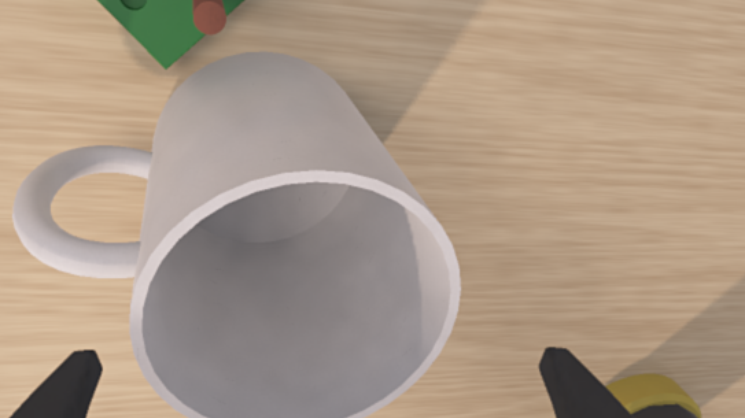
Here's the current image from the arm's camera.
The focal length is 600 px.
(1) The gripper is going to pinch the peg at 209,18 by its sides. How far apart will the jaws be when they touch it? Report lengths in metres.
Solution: 0.008
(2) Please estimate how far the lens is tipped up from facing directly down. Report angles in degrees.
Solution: 33
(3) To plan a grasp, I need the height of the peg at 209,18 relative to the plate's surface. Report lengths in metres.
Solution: 0.064
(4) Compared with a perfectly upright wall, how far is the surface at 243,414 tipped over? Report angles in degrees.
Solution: 0
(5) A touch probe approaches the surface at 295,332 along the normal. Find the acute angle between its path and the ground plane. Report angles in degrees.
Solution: 0
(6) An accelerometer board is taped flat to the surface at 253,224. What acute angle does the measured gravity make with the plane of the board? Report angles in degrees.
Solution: 90
